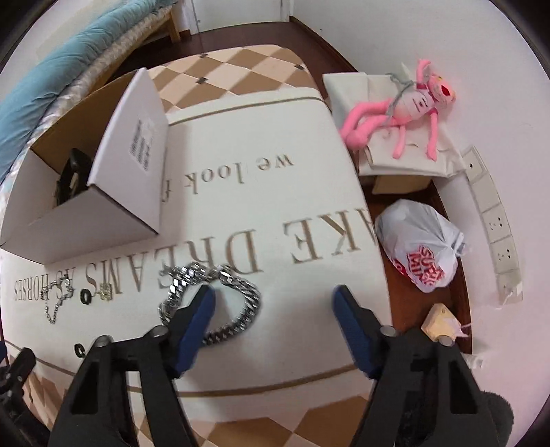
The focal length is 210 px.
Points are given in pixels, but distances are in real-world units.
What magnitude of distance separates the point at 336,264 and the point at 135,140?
152 mm

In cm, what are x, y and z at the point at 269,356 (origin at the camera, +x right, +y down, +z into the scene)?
(-0.3, 7.3, 11.1)

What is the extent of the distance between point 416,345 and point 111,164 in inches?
6.35

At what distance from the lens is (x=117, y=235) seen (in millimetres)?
116

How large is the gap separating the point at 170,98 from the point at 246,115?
0.107 metres

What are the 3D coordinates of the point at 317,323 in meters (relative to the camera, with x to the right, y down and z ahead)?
(0.026, 0.054, 0.117)

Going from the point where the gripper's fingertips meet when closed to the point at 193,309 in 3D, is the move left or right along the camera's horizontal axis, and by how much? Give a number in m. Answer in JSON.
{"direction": "left", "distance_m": 0.039}

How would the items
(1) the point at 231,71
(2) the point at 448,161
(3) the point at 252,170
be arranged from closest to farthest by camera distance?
(3) the point at 252,170
(1) the point at 231,71
(2) the point at 448,161

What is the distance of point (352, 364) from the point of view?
10.8 cm

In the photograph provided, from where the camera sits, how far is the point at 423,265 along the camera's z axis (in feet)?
1.314

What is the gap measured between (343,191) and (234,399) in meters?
0.159

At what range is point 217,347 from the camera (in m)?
0.112

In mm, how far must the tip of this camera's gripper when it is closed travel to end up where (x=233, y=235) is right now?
45

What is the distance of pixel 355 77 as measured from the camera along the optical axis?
535 mm

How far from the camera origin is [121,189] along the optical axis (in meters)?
0.090

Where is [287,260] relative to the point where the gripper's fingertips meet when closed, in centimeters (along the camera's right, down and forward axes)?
(0.7, -2.0, 0.0)

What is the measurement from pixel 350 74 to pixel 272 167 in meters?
0.688

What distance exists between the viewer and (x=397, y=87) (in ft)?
1.684

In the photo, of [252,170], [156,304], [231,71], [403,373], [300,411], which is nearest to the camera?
[403,373]

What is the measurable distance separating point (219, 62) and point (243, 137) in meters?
0.168

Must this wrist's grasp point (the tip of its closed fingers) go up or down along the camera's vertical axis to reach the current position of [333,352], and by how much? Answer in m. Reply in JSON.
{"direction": "down", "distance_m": 0.036}

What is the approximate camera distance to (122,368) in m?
0.058

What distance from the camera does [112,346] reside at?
60 millimetres

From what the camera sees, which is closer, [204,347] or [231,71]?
[204,347]

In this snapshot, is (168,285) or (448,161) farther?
(448,161)

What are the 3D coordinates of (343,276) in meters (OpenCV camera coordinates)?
(0.044, 0.027, 0.126)
